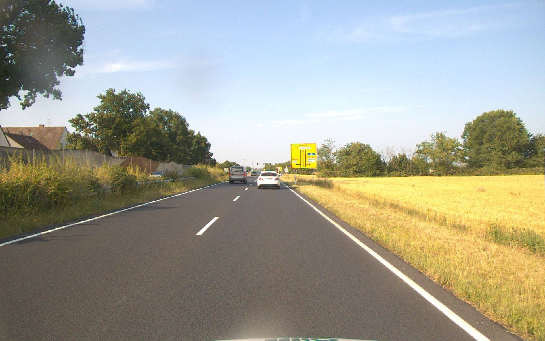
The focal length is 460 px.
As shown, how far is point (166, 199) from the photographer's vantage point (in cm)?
2322

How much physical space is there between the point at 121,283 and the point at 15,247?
4.01 m

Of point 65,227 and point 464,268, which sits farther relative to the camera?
point 65,227

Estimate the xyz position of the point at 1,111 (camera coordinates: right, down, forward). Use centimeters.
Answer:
(-2491, -487, 4151)

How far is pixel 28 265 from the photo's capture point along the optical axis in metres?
7.23

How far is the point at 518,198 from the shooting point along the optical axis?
26.2 m

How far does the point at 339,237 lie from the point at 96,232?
19.1 ft

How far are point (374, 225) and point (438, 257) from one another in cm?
508

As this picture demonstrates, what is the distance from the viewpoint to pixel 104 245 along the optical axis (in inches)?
365

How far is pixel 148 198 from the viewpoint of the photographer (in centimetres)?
2363

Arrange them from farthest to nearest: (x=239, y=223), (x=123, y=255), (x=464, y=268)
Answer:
(x=239, y=223), (x=123, y=255), (x=464, y=268)

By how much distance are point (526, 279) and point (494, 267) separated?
75 cm

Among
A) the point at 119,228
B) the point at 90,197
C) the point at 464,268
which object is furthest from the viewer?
the point at 90,197

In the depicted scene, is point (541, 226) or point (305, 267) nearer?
point (305, 267)

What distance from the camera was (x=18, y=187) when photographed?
42.7ft

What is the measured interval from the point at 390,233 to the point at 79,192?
11.2 meters

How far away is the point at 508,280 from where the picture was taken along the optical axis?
21.3 feet

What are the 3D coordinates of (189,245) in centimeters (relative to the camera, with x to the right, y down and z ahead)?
(-180, 151, 940)

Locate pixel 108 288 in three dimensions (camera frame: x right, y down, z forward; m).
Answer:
(-2.17, 1.47, 5.89)

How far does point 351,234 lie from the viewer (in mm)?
11190

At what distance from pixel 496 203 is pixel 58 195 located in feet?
65.4

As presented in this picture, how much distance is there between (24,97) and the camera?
4166 cm

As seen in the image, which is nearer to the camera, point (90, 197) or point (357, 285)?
point (357, 285)
